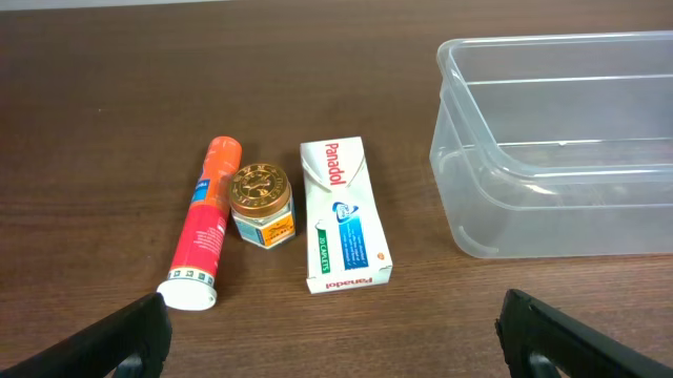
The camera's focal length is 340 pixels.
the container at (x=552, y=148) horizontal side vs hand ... right
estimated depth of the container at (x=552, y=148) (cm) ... 31.1
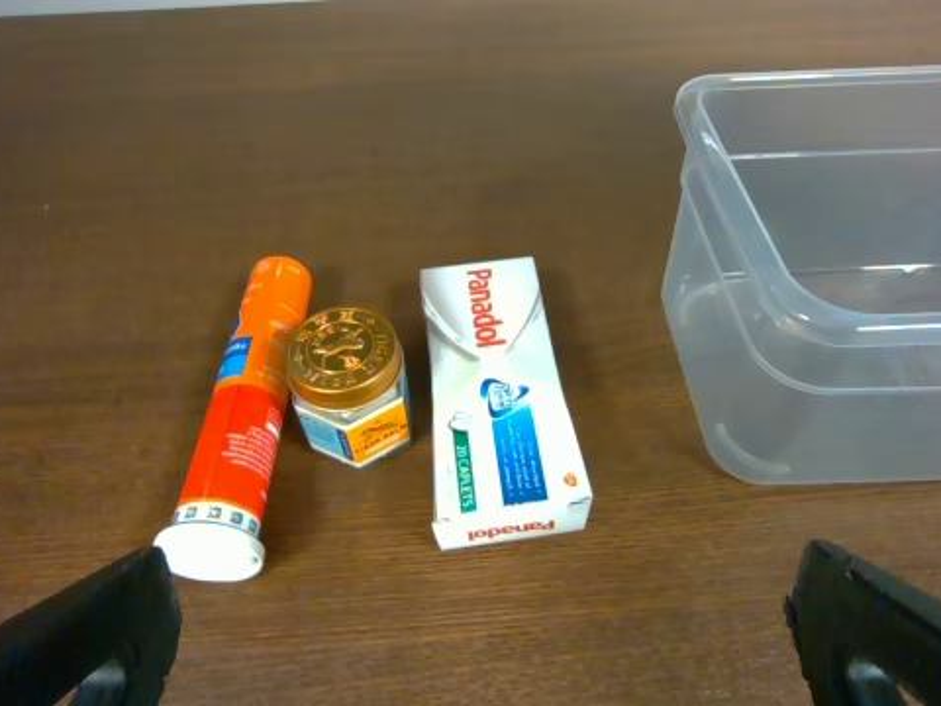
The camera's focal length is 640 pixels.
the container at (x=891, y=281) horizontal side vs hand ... right
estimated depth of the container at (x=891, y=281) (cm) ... 31.0
